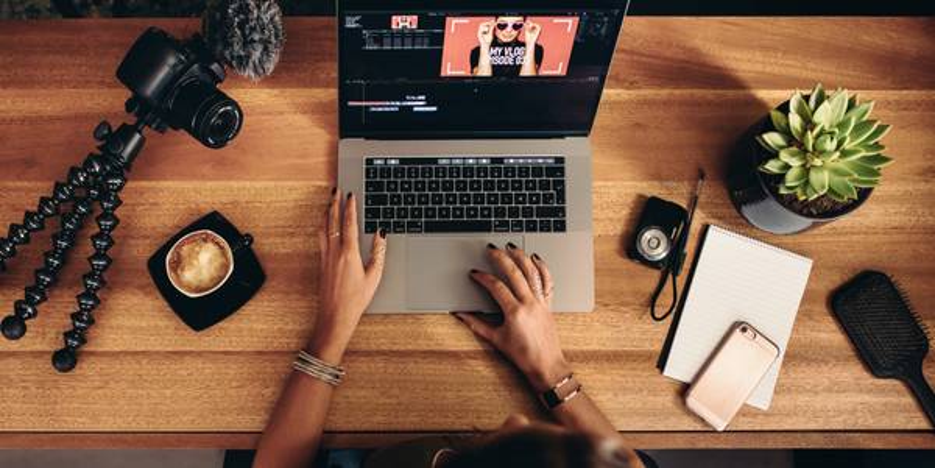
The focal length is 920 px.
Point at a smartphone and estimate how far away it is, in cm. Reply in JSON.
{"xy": [731, 375], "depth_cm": 117.5}
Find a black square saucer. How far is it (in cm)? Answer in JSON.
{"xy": [220, 297], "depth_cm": 117.6}
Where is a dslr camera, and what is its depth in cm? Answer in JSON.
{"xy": [179, 88], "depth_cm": 113.0}
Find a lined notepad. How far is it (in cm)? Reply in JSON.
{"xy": [737, 300], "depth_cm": 121.5}
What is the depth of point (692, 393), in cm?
116.9
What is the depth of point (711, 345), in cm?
120.1
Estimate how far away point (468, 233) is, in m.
1.211
